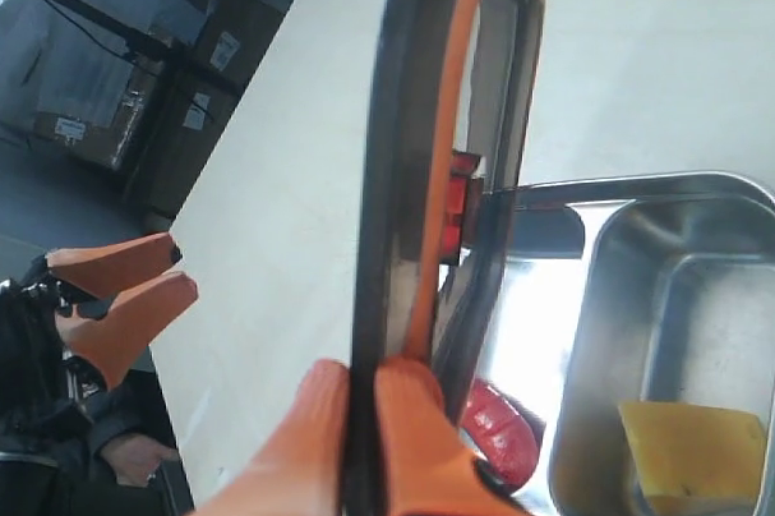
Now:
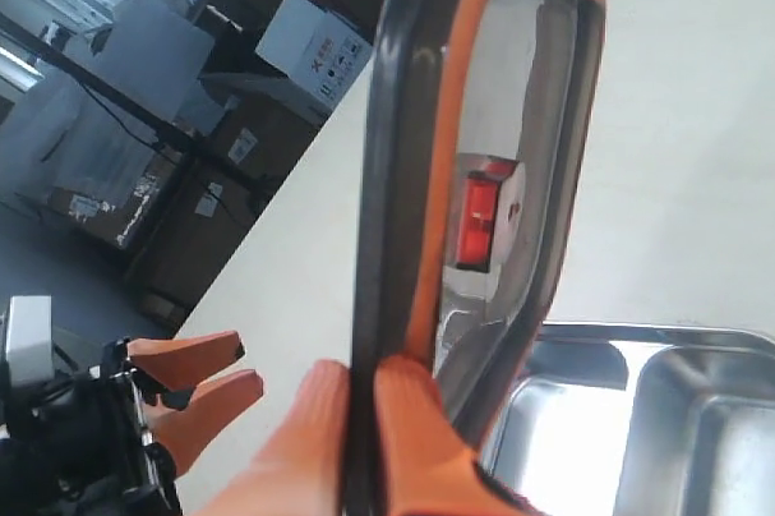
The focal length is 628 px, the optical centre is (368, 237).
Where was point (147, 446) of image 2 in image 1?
[67, 360]
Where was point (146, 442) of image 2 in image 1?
[65, 356]
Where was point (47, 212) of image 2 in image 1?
[35, 139]
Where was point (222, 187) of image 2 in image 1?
[209, 97]
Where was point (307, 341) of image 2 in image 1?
[277, 243]
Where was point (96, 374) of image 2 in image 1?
[4, 289]
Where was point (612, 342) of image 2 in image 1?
[570, 205]
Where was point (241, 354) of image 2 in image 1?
[179, 258]
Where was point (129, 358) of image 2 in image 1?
[51, 270]
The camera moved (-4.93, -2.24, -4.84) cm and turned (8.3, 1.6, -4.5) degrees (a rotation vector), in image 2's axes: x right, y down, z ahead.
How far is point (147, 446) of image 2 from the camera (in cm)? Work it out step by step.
Same point in image 1: (67, 360)
Lens distortion: small
With the camera's turn undone = (67, 360) rotated by (-8.3, -1.6, 4.5) degrees = (20, 434)
Parallax in x = 20 - 147 = -127 px
Pixels from centre = 20 - 368 = -348 px
Depth = (focal length * move right - pixels from centre * move ahead) / parallax = (628 * (-4.93) - (-348) * (-4.84)) / (-127) = (-3096.04 - 1684.32) / (-127) = -4780.36 / (-127) = 37.6 cm
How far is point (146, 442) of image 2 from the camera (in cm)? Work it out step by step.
Same point in image 1: (65, 356)
Lens distortion: small
With the camera's turn undone = (65, 356) rotated by (-8.3, -1.6, 4.5) degrees = (19, 429)
Parallax in x = 19 - 146 = -127 px
Pixels from centre = 19 - 368 = -349 px
Depth = (focal length * move right - pixels from centre * move ahead) / parallax = (628 * (-4.93) - (-349) * (-4.84)) / (-127) = (-3096.04 - 1689.16) / (-127) = -4785.2 / (-127) = 37.7 cm
